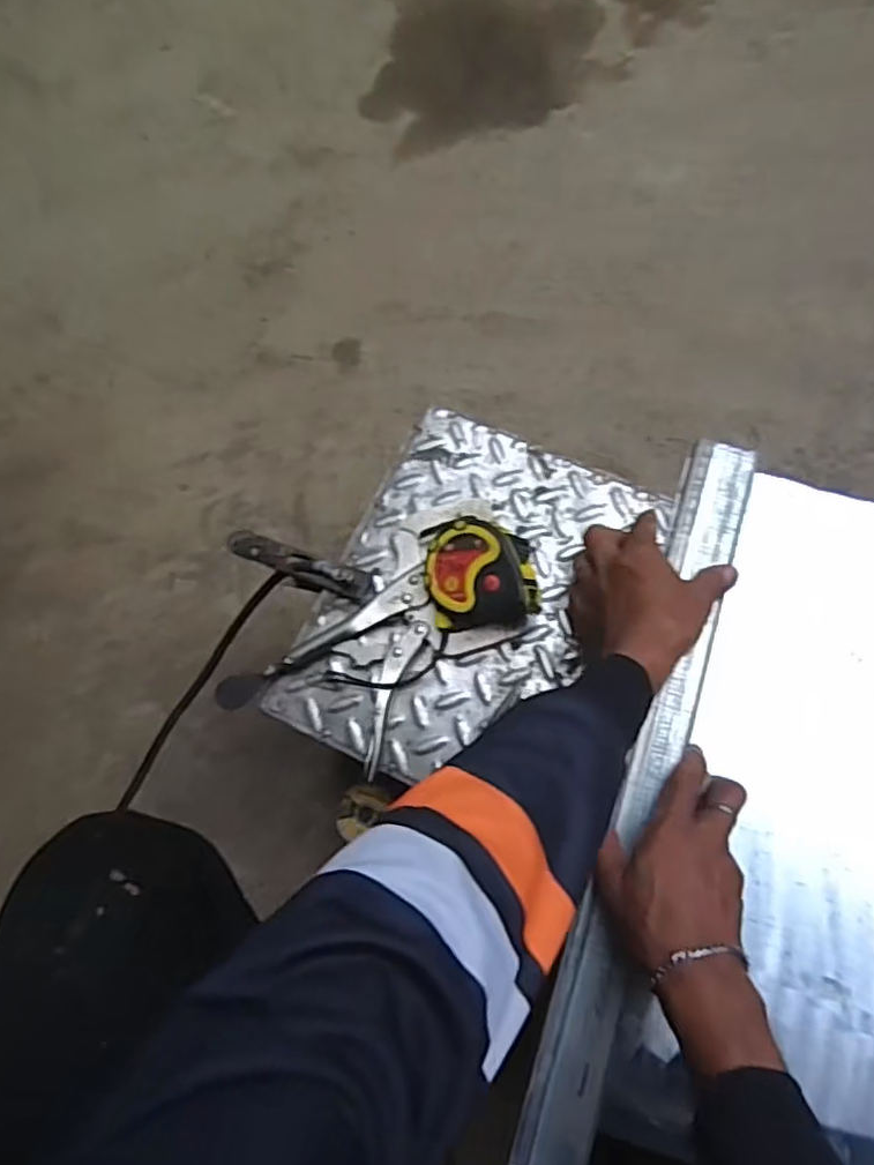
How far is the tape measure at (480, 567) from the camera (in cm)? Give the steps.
Edge pixels: (423, 574), (536, 574)
Actual span ≈ 8.7 cm
Span in pixels = 536 - 423 = 113 px
Focal length ≈ 720 px
Distance = focal length * actual span / span in pixels = 720 * 8.7 / 113 = 55.4 cm
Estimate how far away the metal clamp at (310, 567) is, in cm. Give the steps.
Edge pixels: (227, 542), (375, 594)
Actual span ≈ 13.4 cm
Span in pixels = sqrt((375 - 227)^2 + (594 - 542)^2) = 157 px
Distance = focal length * actual span / span in pixels = 720 * 13.4 / 157 = 61.5 cm
